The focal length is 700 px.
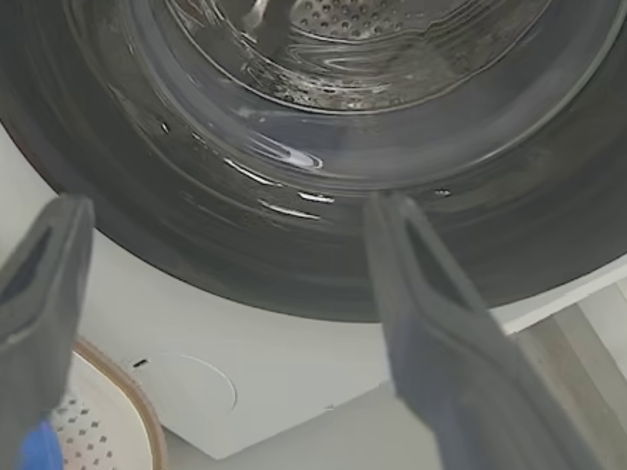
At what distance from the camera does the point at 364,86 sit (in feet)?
1.644

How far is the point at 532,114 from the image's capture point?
1.519ft

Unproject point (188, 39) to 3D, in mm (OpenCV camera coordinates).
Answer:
(-86, -135, 469)

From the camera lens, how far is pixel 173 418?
0.713 meters

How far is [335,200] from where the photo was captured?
0.502 m

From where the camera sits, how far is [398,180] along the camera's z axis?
50.6cm

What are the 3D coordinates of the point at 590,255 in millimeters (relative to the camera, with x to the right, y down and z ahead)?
(181, 13, 485)

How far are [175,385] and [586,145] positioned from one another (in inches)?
16.75

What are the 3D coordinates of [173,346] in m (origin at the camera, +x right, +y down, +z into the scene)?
(-0.128, 0.102, 0.637)

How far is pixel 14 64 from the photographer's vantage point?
419 mm

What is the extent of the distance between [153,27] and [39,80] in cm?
8.4

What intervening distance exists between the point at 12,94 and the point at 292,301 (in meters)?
0.244

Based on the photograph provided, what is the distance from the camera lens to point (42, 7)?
0.400 meters

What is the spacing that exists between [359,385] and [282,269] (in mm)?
198

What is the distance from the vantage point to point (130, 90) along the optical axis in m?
0.448

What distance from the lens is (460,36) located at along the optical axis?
18.44 inches
